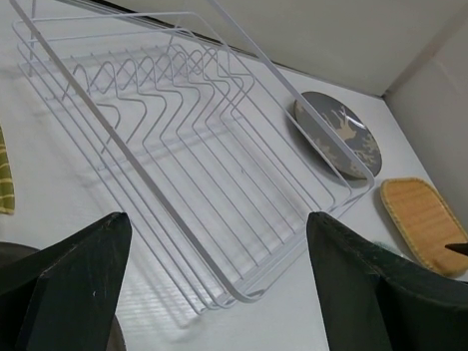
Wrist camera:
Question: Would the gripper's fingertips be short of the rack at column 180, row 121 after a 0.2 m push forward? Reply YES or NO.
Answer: YES

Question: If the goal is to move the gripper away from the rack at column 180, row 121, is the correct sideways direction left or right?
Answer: right

